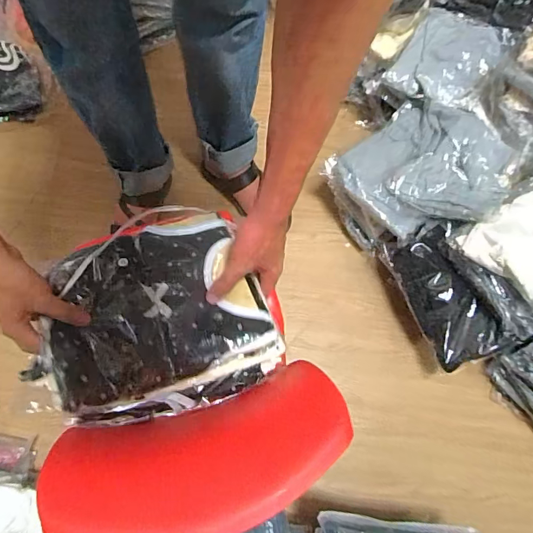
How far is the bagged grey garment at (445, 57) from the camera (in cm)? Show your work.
Edges: (462, 14), (402, 99)
True span: about 22.7 cm
Span in the image = sqrt((462 - 402)^2 + (99 - 14)^2) = 104 px
Focal length: about 410 px
Depth = focal length * true span / span in the image = 410 * 22.7 / 104 = 89.5 cm
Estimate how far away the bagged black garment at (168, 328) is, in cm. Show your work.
Edges: (20, 378), (254, 277)
True span: about 31.4 cm
Span in the image = sqrt((254 - 20)^2 + (378 - 277)^2) = 255 px
Depth = focal length * true span / span in the image = 410 * 31.4 / 255 = 50.5 cm
